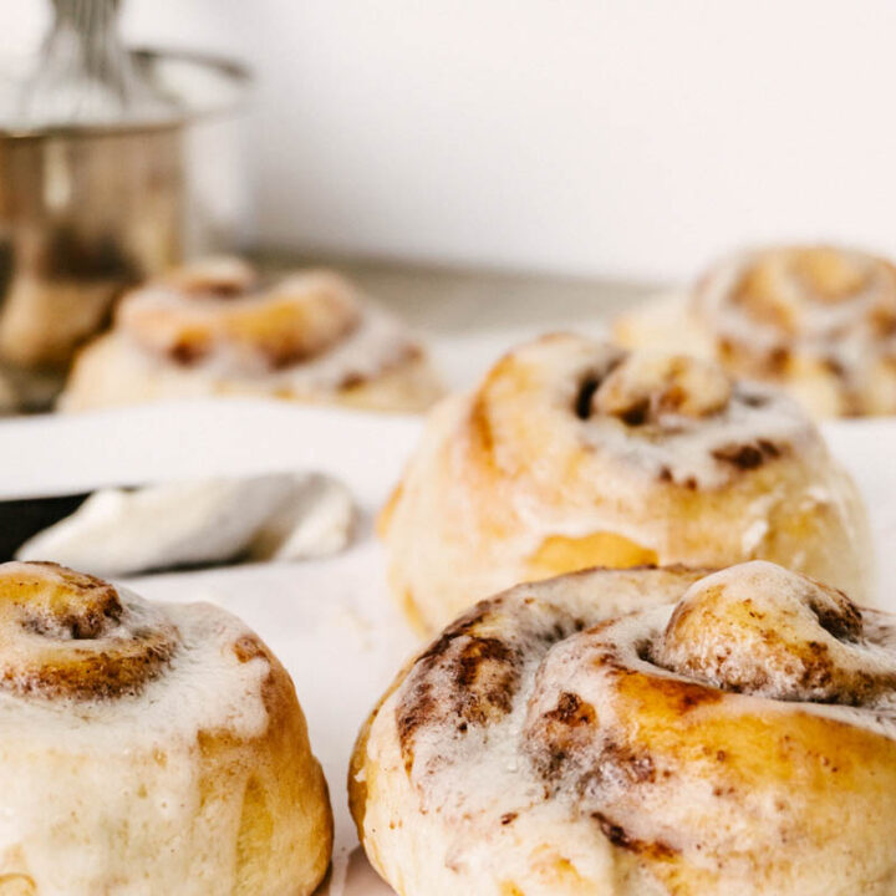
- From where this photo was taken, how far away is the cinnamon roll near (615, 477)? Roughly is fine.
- 37 centimeters, roughly.
